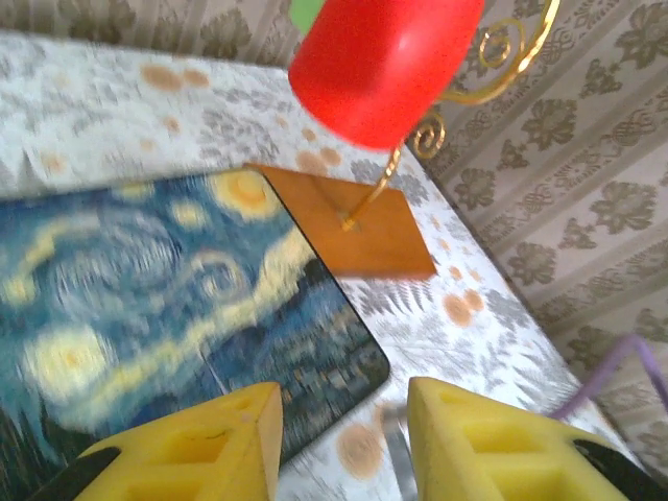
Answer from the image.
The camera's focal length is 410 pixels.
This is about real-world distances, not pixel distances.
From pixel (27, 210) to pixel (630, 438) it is 27.5 in.
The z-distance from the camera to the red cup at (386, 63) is 7.6 in.
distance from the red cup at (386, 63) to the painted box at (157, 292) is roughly 6.3 in
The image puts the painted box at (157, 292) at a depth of 8.1 in.
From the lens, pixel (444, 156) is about 25.7 in away.
